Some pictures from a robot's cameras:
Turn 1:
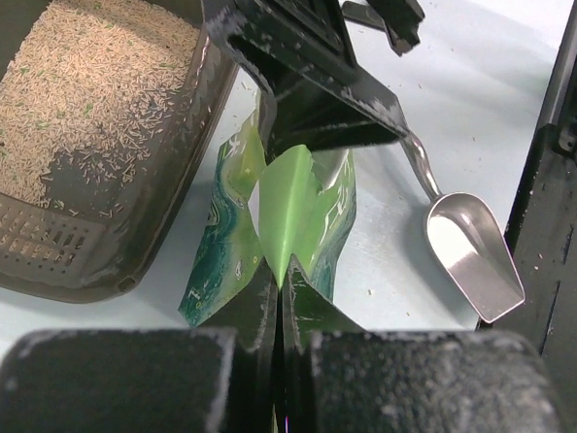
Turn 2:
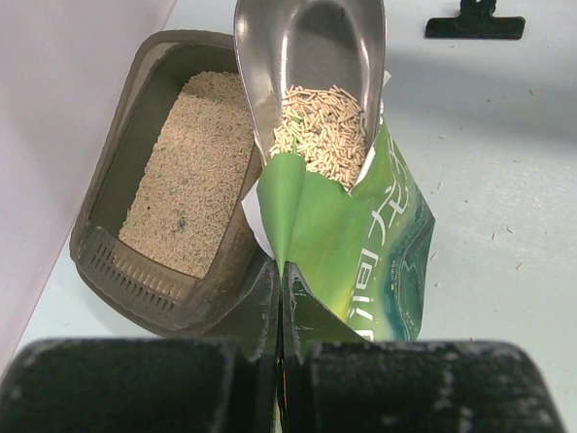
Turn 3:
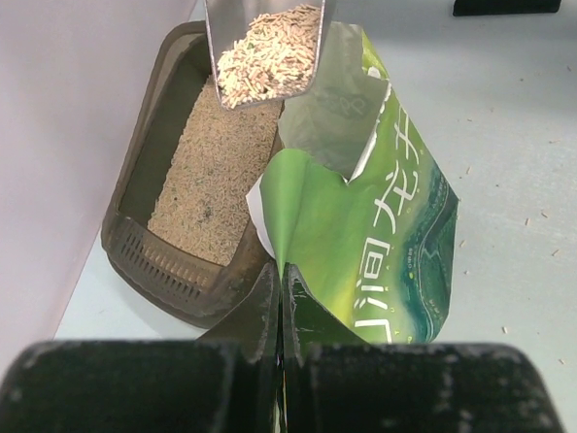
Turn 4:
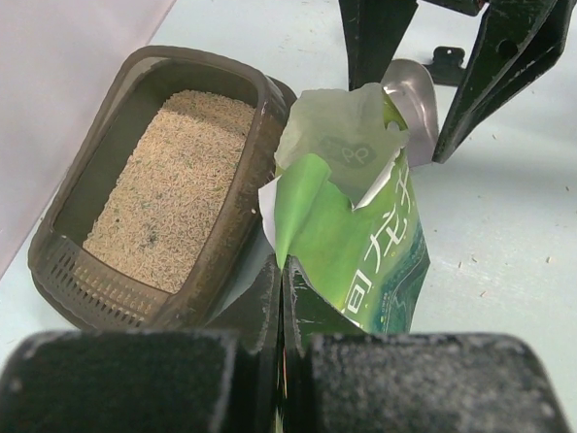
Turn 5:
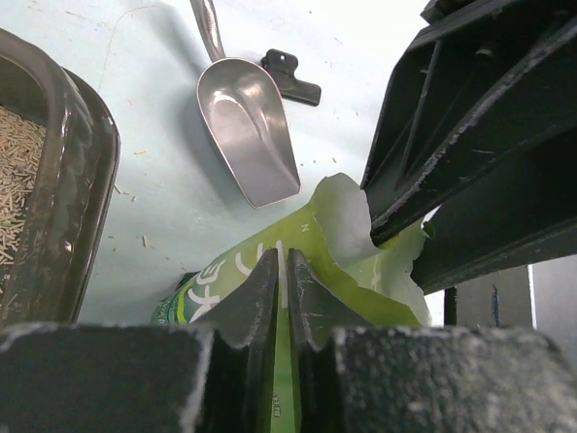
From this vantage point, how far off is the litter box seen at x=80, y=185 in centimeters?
22.5 cm.
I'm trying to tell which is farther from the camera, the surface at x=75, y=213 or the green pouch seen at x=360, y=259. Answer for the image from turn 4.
The surface at x=75, y=213.
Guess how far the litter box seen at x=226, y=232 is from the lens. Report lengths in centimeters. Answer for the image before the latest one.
39.1 cm.
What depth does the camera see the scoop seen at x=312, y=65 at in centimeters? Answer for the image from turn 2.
21.0 cm.
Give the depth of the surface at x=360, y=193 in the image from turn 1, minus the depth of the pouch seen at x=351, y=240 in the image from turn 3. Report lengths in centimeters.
25.2 cm.
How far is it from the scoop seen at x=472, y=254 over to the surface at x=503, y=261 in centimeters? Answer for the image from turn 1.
3.2 cm.
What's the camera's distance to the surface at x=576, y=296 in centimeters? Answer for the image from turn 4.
37.3 cm.
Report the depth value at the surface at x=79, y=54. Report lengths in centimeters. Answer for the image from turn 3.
51.9 cm.
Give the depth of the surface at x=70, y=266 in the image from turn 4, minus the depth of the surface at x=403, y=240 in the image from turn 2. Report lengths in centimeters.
16.9 cm.
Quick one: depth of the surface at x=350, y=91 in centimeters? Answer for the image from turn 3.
20.0 cm.
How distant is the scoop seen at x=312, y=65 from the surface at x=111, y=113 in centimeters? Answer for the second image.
50.4 cm.
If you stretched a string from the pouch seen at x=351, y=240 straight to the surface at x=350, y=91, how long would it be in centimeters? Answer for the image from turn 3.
7.9 cm.
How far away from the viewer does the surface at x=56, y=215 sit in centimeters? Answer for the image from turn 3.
56.7 cm.
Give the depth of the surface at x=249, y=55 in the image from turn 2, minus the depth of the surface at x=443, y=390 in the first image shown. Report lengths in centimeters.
17.4 cm.
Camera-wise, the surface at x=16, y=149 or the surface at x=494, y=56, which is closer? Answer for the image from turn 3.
The surface at x=494, y=56.
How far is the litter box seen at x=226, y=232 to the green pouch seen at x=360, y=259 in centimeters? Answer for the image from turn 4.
19.7 cm.
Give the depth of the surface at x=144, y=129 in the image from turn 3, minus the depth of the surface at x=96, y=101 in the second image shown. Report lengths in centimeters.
-7.7 cm.
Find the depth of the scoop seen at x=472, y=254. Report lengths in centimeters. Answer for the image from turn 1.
43.4 cm.
